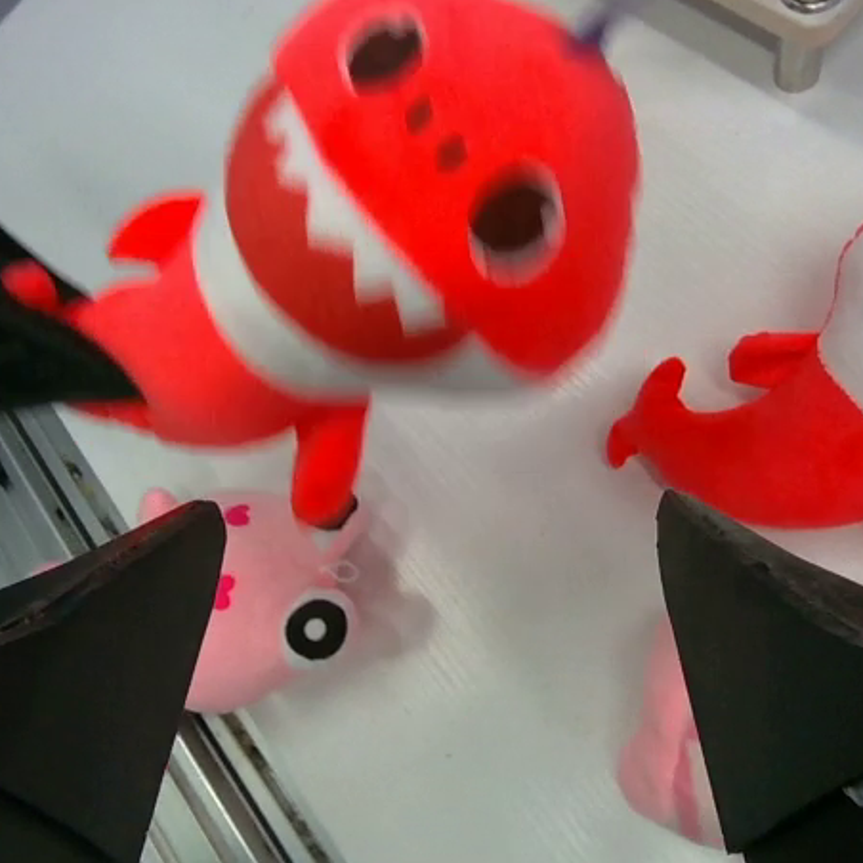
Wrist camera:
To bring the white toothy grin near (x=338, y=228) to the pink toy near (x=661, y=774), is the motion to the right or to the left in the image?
right
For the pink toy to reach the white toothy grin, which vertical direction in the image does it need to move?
up
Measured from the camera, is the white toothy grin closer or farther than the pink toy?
closer
